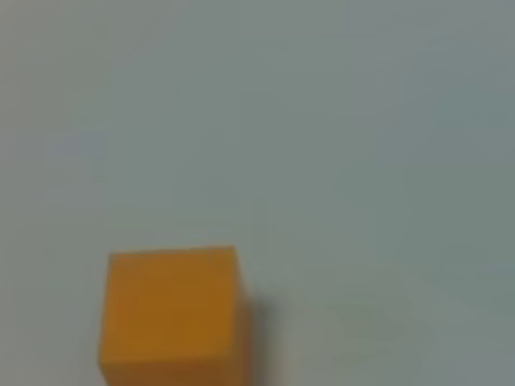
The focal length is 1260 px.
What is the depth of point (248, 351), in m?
0.406
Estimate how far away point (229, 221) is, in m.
0.451
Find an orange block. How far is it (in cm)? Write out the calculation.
Pixel: (178, 332)
Opposite edges: (100, 339), (252, 331)
Apparent span = √((252 − 100)² + (339 − 331)²) = 152 px
Actual span ≈ 4.9 cm
Depth = focal length × actual span / apparent span = 1260 × 4.9 / 152 = 40.6 cm
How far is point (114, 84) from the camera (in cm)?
49.8
